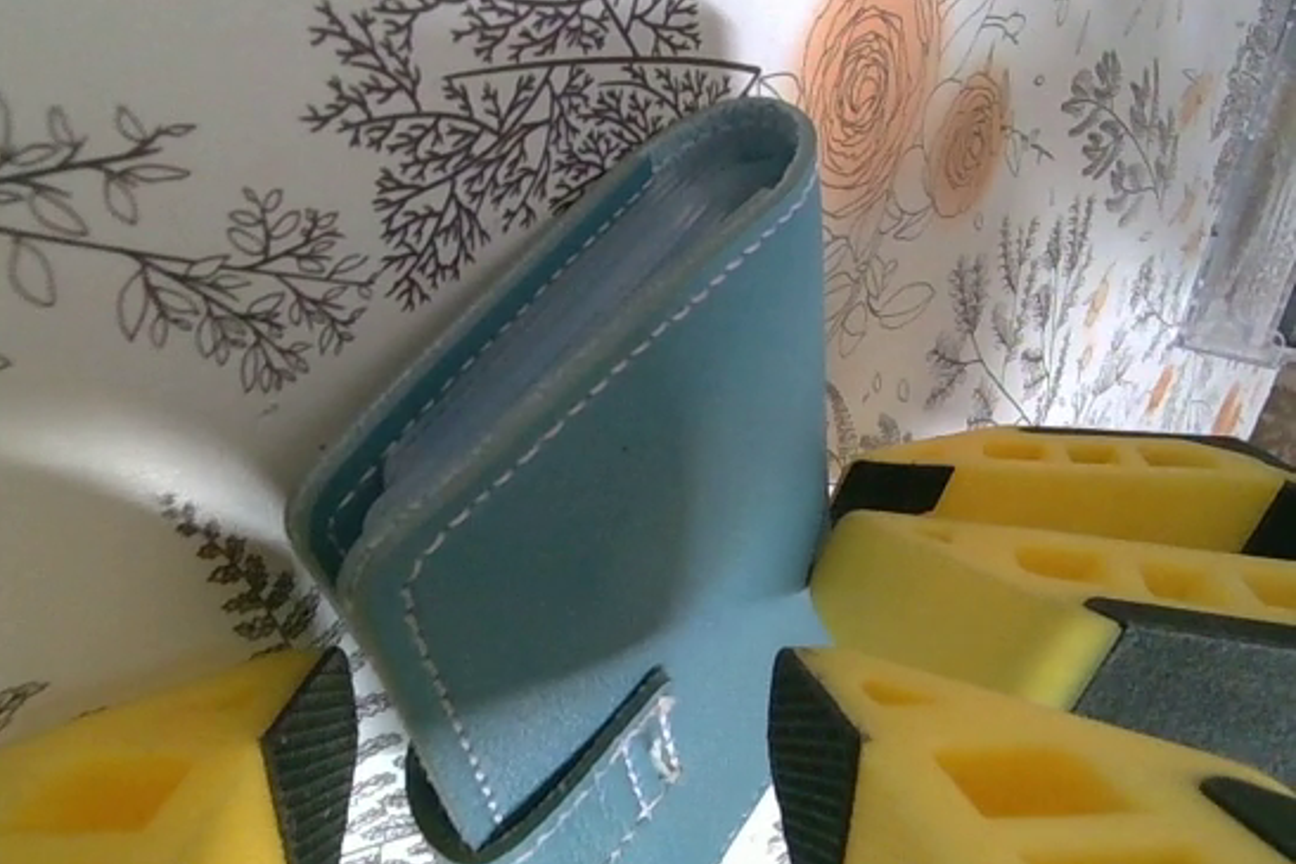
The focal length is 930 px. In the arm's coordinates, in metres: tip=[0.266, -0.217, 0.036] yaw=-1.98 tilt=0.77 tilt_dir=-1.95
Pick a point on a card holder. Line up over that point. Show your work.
Card holder: pixel (562, 533)
Spot straight below the gripper: (553, 681)
Gap right in the image ≈ 0.001 m
Gap up in the image ≈ 0.019 m
Image right, in the arm's axes = (cos(yaw), sin(yaw)) = (cos(-1.98), sin(-1.98)) = (-0.398, -0.917)
Image up, in the arm's axes = (-sin(yaw), cos(yaw)) = (0.917, -0.398)
Move = gap right · image right + gap up · image up = 0.001 · (-0.398, -0.917) + 0.019 · (0.917, -0.398) = (0.017, -0.008) m
Goal = tip + move = (0.266, -0.217) + (0.017, -0.008) = (0.283, -0.225) m
Distance to move = √(0.017² + (-0.008)²) = 0.019 m
Lined up to begin with (within 0.02 m)? 0.019 < 0.02, so yes
